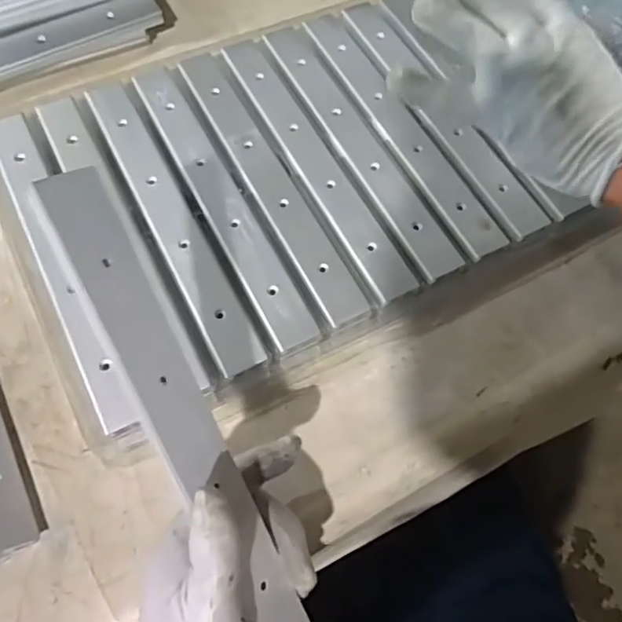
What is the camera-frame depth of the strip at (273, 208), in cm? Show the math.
Opposite edges: (186, 60), (350, 322)
Real span across the line of sight ≈ 23.4 cm
Span in the image = √((350 - 186)² + (322 - 60)²) = 309 px
Focal length ≈ 570 px
Depth = focal length × real span / span in the image = 570 × 23.4 / 309 = 43.2 cm
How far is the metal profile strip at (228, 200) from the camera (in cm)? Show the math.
Opposite edges: (147, 72), (300, 344)
Real span across the line of sight ≈ 23.1 cm
Span in the image = √((300 - 147)² + (344 - 72)²) = 312 px
Depth = focal length × real span / span in the image = 570 × 23.1 / 312 = 42.2 cm
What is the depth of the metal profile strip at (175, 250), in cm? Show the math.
Opposite edges: (105, 88), (246, 370)
Real span across the line of sight ≈ 22.8 cm
Span in the image = √((246 - 105)² + (370 - 88)²) = 315 px
Depth = focal length × real span / span in the image = 570 × 22.8 / 315 = 41.3 cm
